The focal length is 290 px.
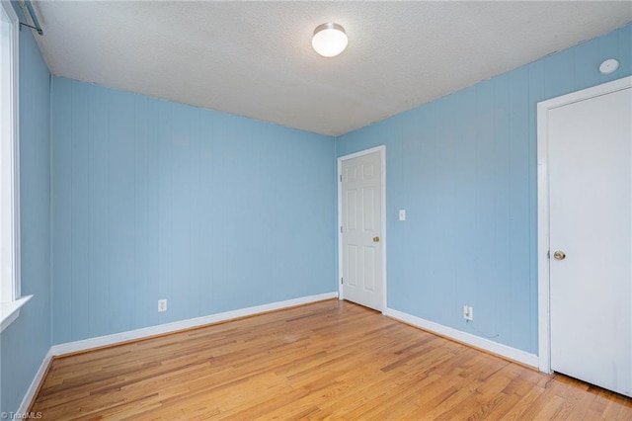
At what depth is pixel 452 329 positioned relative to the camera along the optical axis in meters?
2.88

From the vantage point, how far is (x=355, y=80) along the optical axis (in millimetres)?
2674

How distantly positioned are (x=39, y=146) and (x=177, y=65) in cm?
119

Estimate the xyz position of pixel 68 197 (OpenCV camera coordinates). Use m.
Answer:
(-2.21, -0.12, 2.60)

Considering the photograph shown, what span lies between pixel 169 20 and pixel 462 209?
2830 millimetres

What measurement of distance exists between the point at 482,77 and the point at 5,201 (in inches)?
139

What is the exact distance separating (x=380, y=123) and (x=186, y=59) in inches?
91.3

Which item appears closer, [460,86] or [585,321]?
[585,321]

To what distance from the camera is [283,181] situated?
3.94m

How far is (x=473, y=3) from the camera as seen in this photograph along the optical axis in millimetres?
1727

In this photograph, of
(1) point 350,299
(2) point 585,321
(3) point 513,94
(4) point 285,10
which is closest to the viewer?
(4) point 285,10

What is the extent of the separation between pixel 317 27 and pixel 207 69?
42.8 inches

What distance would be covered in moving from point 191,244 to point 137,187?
0.78 m

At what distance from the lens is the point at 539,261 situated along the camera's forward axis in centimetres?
229

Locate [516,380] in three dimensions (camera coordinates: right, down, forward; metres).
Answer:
(1.47, 1.24, 2.13)

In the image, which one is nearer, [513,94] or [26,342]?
[26,342]

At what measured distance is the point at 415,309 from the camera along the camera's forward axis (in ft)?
10.7

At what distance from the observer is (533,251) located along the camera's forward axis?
91.8 inches

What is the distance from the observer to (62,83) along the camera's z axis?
2578mm

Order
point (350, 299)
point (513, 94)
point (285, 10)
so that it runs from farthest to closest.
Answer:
point (350, 299) → point (513, 94) → point (285, 10)

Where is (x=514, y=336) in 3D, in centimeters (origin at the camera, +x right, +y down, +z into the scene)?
(166, 105, 243)

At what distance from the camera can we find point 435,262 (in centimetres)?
307

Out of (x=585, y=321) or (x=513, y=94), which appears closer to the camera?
(x=585, y=321)
